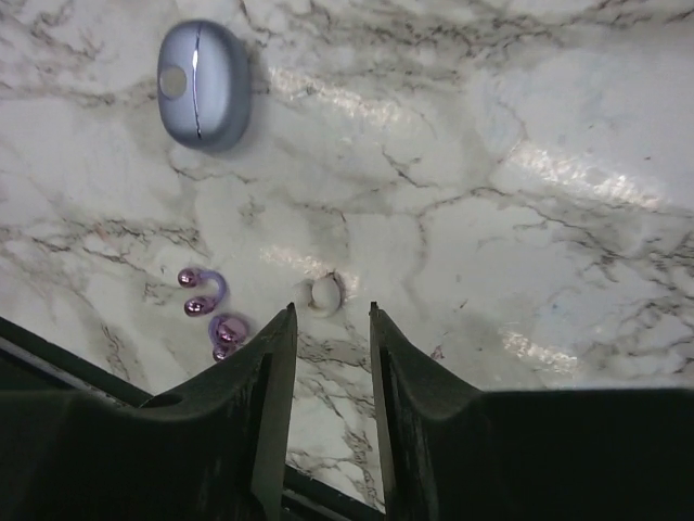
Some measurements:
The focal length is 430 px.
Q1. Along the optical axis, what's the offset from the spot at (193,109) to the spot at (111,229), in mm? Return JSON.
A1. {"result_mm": 56}

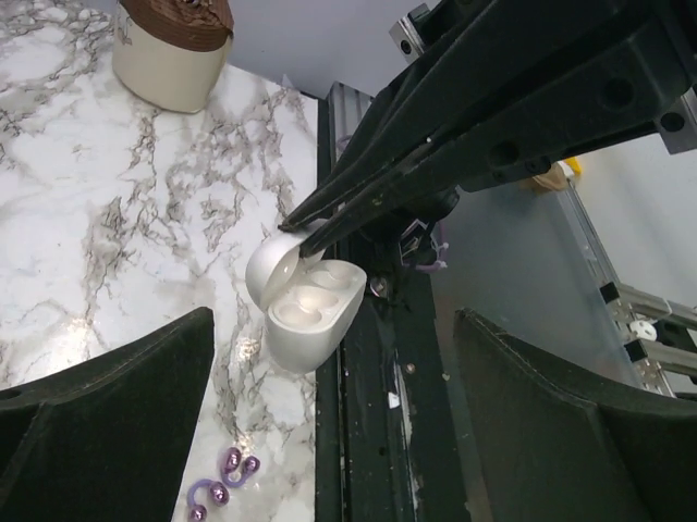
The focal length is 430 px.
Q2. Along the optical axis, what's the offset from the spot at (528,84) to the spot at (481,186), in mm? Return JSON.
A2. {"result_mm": 68}

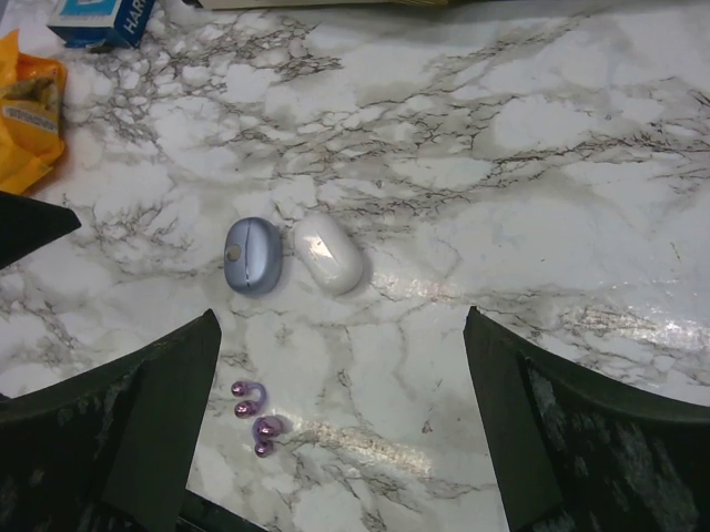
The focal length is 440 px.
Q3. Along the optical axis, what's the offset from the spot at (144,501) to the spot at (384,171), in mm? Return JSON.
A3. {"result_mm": 245}

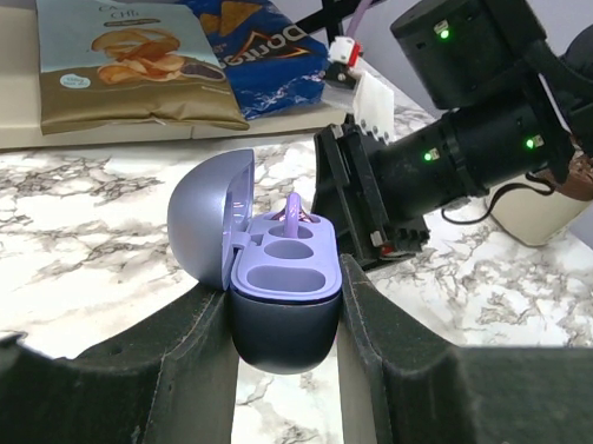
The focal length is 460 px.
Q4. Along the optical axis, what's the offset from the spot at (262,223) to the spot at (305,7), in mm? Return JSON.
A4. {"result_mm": 658}

